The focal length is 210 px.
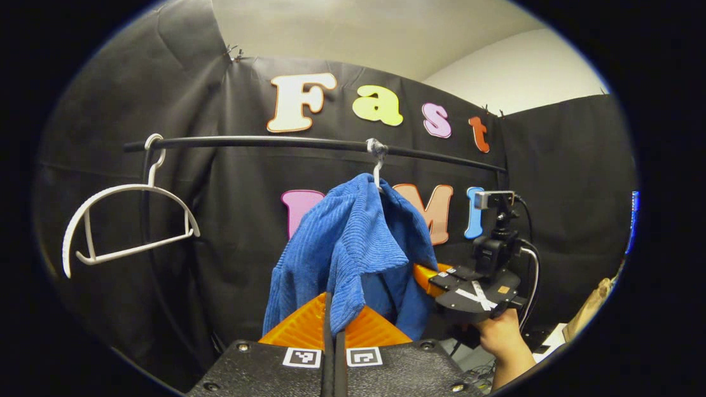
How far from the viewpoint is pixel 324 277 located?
0.552 feet

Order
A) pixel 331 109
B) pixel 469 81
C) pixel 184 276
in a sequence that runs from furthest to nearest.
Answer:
pixel 469 81 > pixel 331 109 > pixel 184 276

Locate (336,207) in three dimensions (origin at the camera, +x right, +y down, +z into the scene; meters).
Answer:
(-0.016, 0.010, 0.202)

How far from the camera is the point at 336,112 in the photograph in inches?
27.68

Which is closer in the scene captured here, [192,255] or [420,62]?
[192,255]

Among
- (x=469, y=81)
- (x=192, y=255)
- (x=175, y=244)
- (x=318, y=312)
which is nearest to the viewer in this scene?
(x=318, y=312)

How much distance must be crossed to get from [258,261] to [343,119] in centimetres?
65.4

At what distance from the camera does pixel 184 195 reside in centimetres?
42.0

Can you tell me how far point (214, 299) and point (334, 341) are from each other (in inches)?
28.30

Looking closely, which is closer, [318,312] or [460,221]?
[318,312]

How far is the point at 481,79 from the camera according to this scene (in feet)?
4.376

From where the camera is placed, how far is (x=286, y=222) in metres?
0.643

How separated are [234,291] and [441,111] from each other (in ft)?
4.212

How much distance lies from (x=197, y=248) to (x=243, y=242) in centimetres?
17.3

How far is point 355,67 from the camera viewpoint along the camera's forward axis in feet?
2.502

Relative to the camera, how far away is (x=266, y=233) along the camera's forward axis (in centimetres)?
61.9

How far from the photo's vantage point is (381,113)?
2.489 ft

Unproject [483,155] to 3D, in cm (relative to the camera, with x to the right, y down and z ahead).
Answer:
(75.7, -27.7, 96.7)

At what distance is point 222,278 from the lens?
54.0cm

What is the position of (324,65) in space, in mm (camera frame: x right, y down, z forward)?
(-112, -680, 718)

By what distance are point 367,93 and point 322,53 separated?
51.31 inches

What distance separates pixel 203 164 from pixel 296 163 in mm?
318
